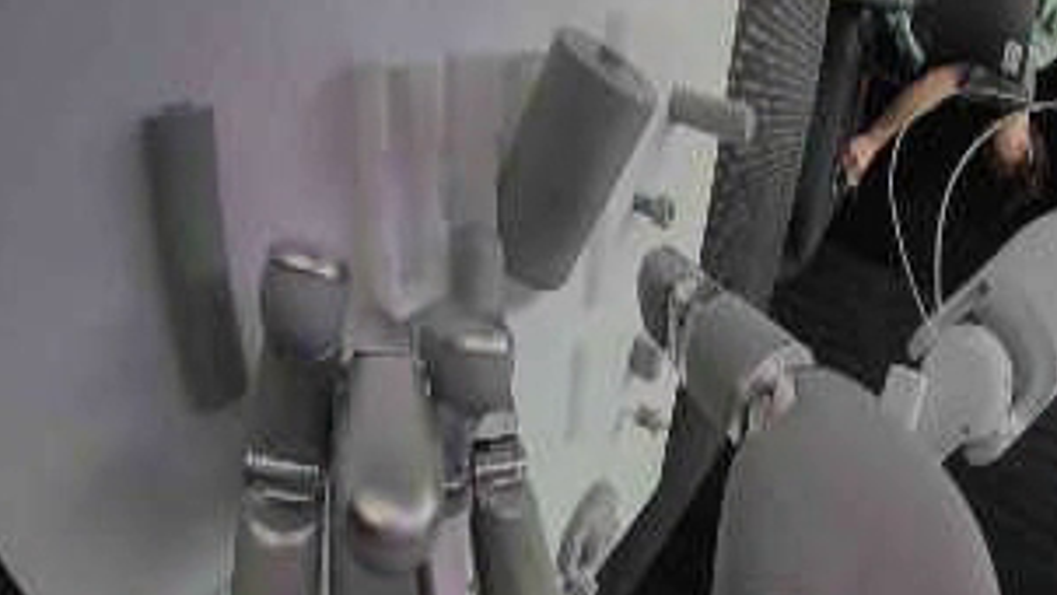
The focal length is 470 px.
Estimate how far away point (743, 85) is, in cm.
33.9
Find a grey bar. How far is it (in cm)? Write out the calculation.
Location: (187, 253)
Endpoints: (173, 105), (211, 410)
Size in the image = sqrt((211 - 173)**2 + (410 - 105)**2) = 307 px
Real size ~ 5.8 cm
Distance = focal length * real size / size in the image = 470 * 5.8 / 307 = 8.9 cm
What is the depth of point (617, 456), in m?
0.34
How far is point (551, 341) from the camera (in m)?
0.21
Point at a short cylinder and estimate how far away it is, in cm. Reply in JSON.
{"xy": [575, 152], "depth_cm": 12.9}
